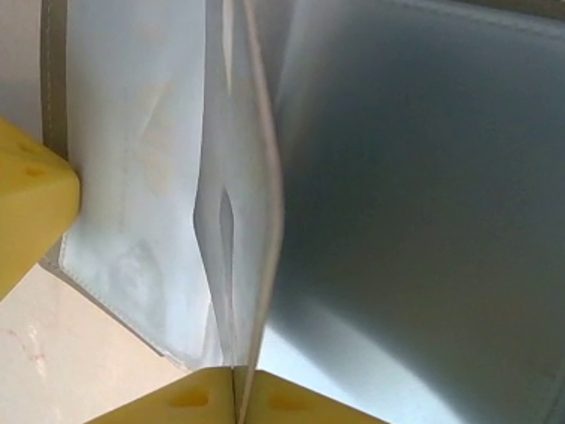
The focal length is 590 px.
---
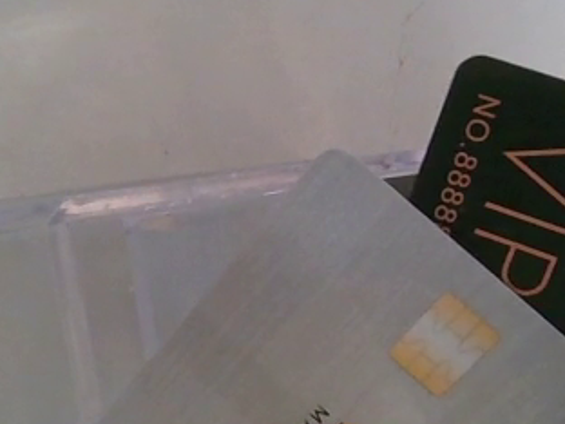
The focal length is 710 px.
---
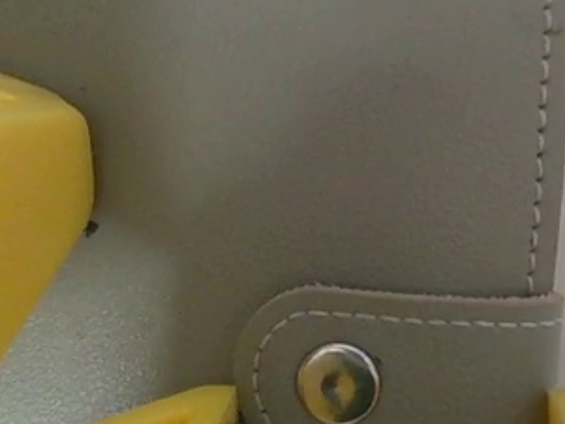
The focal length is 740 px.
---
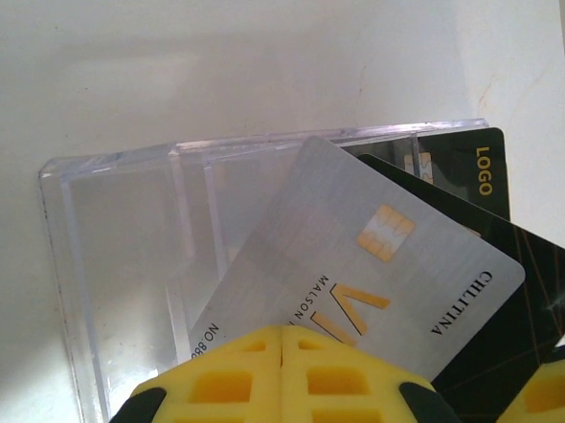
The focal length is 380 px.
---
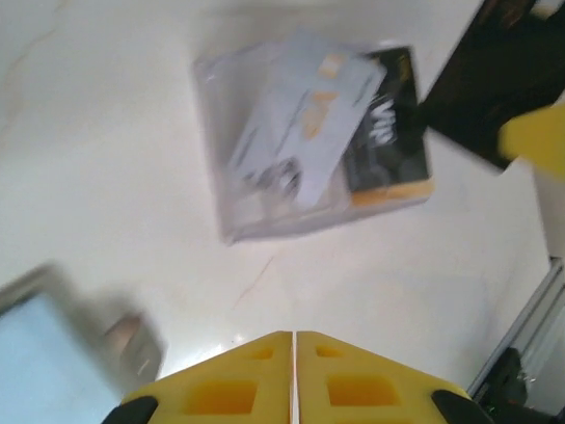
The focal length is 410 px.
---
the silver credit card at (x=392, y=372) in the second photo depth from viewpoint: 0.089m.
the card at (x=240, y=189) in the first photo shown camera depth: 0.105m.
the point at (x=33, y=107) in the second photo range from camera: 0.119m.
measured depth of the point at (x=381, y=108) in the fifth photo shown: 0.248m.
